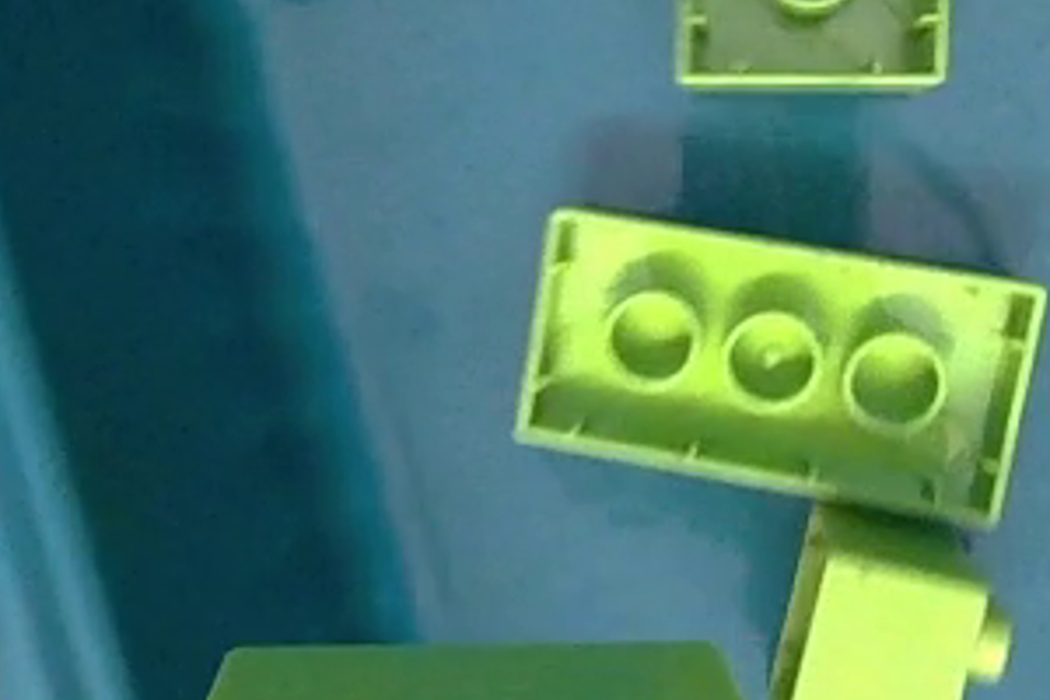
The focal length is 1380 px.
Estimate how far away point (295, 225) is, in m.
0.20
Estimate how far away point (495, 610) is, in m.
0.21
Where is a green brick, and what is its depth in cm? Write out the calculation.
Pixel: (827, 376)
Edges: (536, 323), (1018, 407)
Size in pixels = √((1018 - 536)² + (407 - 323)²) = 489 px
Real size ≈ 6.3 cm
Distance from the camera = focal length · real size / size in pixels = 1380 · 6.3 / 489 = 17.8 cm
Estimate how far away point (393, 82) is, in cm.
20.0
